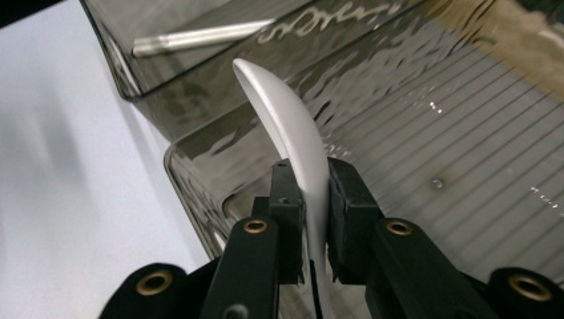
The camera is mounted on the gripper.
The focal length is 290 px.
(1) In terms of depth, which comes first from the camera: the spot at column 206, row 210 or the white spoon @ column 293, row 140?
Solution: The white spoon @ column 293, row 140 is nearer.
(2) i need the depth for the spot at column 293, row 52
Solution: 18.4 centimeters, roughly.
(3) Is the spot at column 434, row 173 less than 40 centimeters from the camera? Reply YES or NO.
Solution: YES.
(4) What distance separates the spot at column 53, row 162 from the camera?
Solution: Roughly 24.0 centimeters from the viewpoint.
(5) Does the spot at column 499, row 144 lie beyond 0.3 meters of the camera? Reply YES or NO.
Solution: NO.
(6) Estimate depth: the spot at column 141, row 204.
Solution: The depth is 21.1 centimeters.
